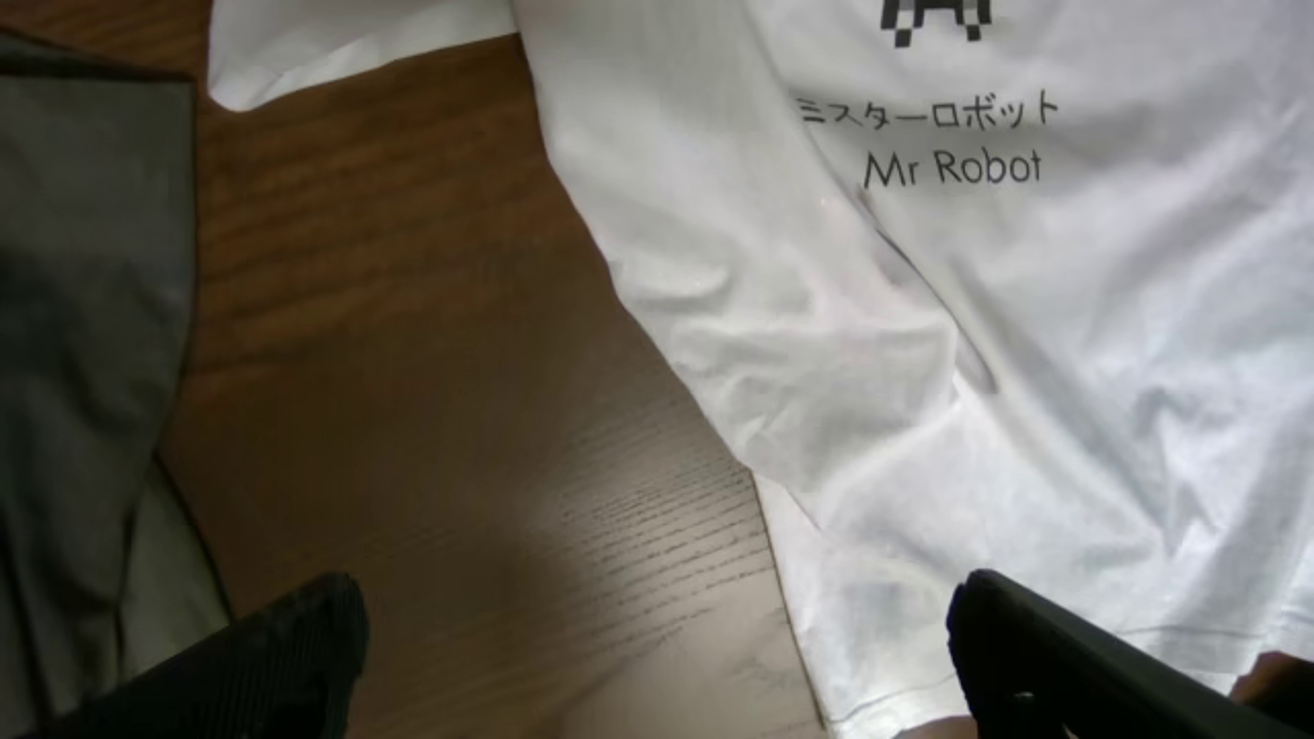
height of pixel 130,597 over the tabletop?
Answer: 26 millimetres
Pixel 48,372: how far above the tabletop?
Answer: 33 millimetres
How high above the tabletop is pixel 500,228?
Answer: 0 millimetres
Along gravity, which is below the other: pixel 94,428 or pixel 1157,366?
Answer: pixel 1157,366
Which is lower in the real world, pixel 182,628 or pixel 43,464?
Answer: pixel 182,628
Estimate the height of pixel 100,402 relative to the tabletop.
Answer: 27 millimetres
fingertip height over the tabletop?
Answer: 186 millimetres
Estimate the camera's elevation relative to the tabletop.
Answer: 271 millimetres
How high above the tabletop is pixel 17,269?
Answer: 23 millimetres
